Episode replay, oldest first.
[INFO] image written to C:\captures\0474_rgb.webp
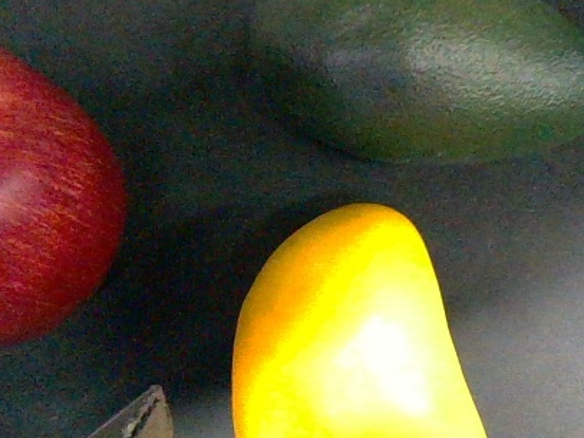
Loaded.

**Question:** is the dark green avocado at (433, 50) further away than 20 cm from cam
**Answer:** no

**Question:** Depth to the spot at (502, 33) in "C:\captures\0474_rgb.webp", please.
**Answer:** 13.8 cm

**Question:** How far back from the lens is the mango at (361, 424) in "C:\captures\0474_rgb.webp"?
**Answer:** 11.7 cm

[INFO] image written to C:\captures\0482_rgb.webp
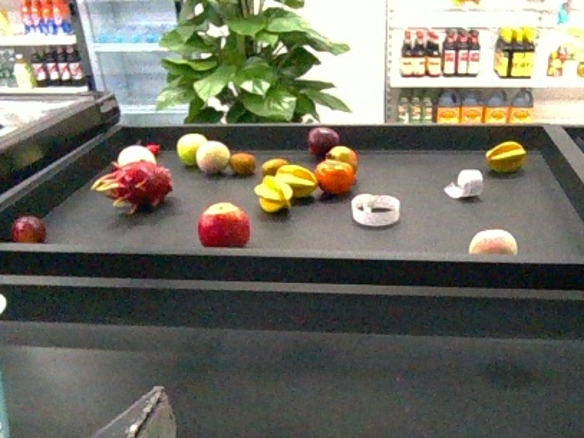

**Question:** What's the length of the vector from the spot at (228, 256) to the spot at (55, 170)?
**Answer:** 61.7 cm

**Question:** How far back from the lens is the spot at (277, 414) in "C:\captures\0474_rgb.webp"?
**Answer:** 12.3 cm

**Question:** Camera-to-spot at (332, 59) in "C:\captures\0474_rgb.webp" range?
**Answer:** 14.5 cm

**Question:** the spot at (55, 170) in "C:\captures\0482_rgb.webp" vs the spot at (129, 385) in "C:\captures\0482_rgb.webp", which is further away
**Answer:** the spot at (55, 170) in "C:\captures\0482_rgb.webp"

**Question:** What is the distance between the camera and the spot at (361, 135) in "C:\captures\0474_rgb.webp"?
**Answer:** 15.2 cm

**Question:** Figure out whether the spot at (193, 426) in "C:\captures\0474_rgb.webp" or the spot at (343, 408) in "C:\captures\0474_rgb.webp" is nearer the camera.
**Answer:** the spot at (343, 408) in "C:\captures\0474_rgb.webp"

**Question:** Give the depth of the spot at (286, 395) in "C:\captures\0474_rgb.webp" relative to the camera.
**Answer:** 12.3 cm

